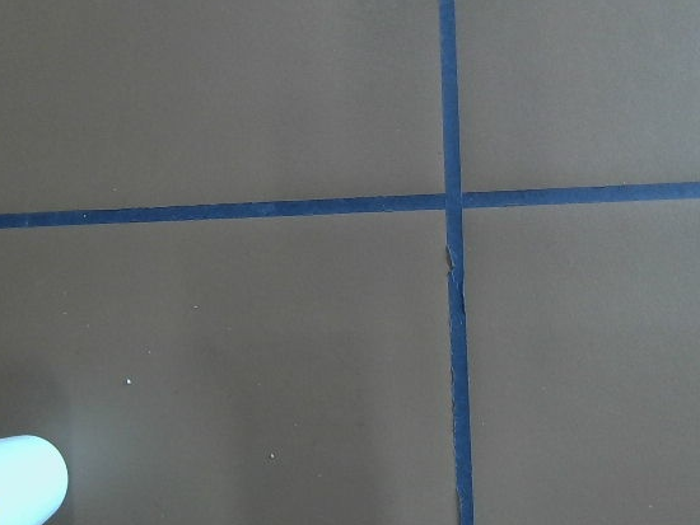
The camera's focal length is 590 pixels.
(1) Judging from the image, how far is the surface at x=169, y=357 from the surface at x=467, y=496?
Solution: Close to 0.208 metres.
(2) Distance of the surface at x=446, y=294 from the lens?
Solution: 0.369 metres or so.
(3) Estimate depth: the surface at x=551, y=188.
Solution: The surface at x=551, y=188 sits about 0.365 metres away.
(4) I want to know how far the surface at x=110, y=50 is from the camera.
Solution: 0.400 metres or so.
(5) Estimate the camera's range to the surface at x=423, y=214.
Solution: The camera is 0.373 metres from the surface at x=423, y=214.
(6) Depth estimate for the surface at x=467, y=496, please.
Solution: Its depth is about 0.363 metres.
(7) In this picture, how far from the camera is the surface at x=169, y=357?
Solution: I'd say 0.387 metres.
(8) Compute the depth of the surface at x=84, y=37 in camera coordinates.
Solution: Close to 0.403 metres.
